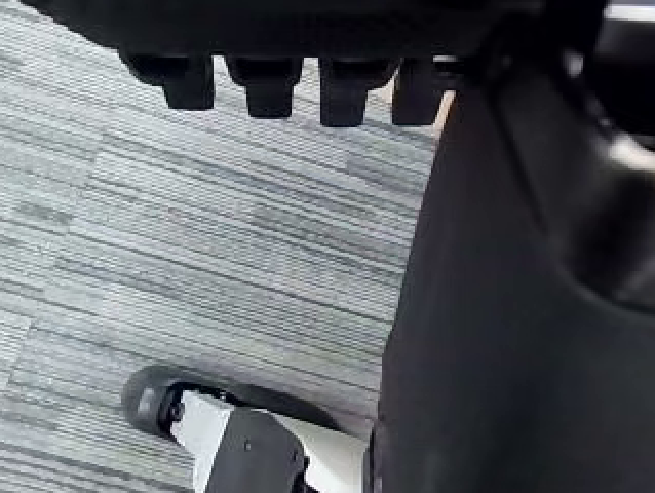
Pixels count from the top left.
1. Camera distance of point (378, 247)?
58.1 cm
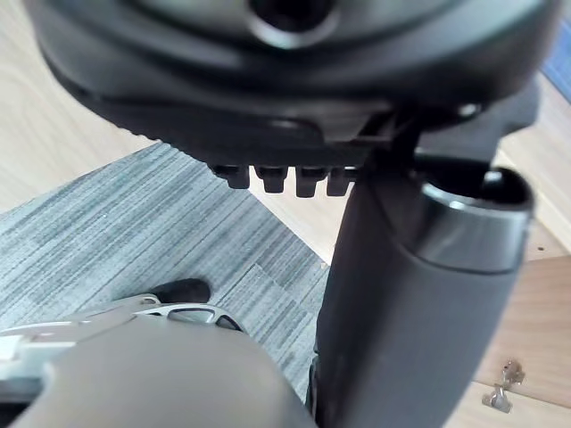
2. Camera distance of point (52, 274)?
48.1 cm
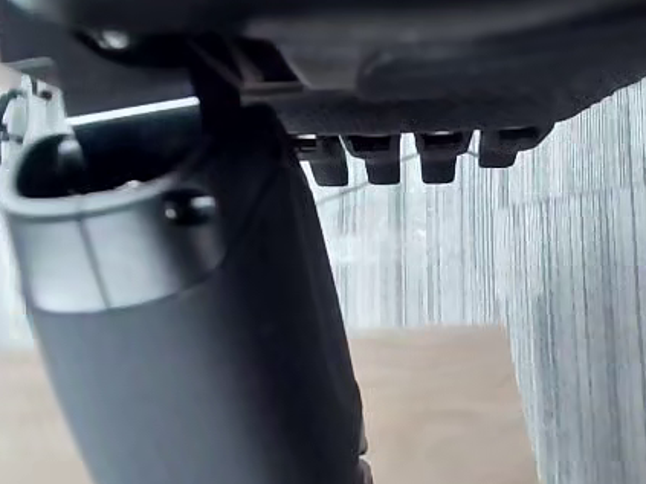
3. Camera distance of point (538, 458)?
60.8 cm
